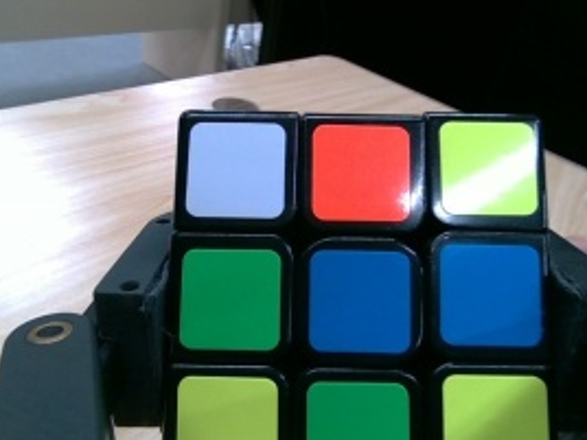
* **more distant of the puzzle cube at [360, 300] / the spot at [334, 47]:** the spot at [334, 47]
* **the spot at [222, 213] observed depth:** 79 mm
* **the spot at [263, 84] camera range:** 560 mm
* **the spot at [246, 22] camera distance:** 1938 mm
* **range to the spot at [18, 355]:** 64 mm
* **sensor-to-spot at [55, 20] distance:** 1441 mm
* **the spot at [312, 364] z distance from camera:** 75 mm
